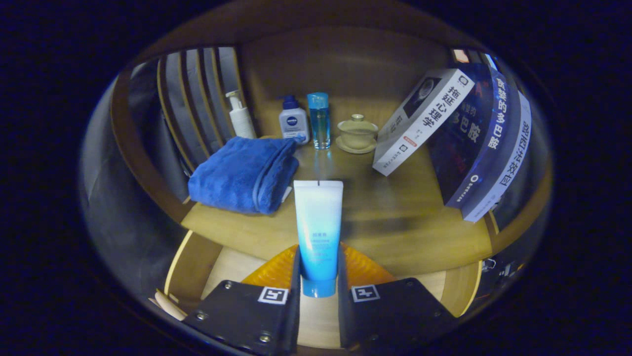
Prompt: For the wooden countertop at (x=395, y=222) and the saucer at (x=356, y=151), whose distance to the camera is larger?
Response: The saucer

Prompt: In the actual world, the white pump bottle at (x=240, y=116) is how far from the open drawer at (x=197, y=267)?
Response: 37.2 cm

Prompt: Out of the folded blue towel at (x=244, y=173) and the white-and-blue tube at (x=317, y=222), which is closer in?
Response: The white-and-blue tube

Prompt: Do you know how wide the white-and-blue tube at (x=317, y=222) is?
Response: 3.2 cm

